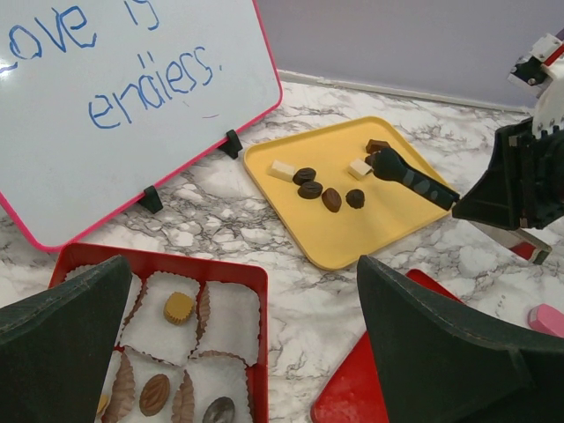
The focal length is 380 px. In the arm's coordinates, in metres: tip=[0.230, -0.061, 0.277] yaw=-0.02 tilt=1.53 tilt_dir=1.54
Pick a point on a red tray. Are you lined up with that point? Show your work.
Red tray: pixel (79, 255)
Going straight down, the gripper lands at: (185, 403)
Error right in the image ≈ -0.119 m
Error up in the image ≈ 0.124 m
Image right, in the arm's axes = (cos(yaw), sin(yaw)) = (cos(-0.02), sin(-0.02)) = (1.000, -0.020)
Image up, in the arm's axes = (-sin(yaw), cos(yaw)) = (0.020, 1.000)
Move = error right × image right + error up × image up = -0.119 × (1.000, -0.020) + 0.124 × (0.020, 1.000) = (-0.117, 0.126) m
New position = tip + move = (0.230, -0.061) + (-0.117, 0.126) = (0.113, 0.065) m
Distance to move = √((-0.117)² + 0.126²) = 0.172 m
Lined up (within 0.02 m)? 0.172 ≥ 0.02, so no
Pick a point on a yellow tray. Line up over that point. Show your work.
Yellow tray: pixel (341, 235)
Going straight down, the gripper lands at: (185, 403)
Error right in the image ≈ 0.186 m
Error up in the image ≈ 0.218 m
Image right, in the arm's axes = (cos(yaw), sin(yaw)) = (cos(-0.02), sin(-0.02)) = (1.000, -0.020)
Image up, in the arm's axes = (-sin(yaw), cos(yaw)) = (0.020, 1.000)
Move = error right × image right + error up × image up = 0.186 × (1.000, -0.020) + 0.218 × (0.020, 1.000) = (0.190, 0.214) m
New position = tip + move = (0.230, -0.061) + (0.190, 0.214) = (0.420, 0.153) m
Distance to move = √(0.190² + 0.214²) = 0.286 m
Lined up already (within 0.02 m)? 0.286 ≥ 0.02, so no
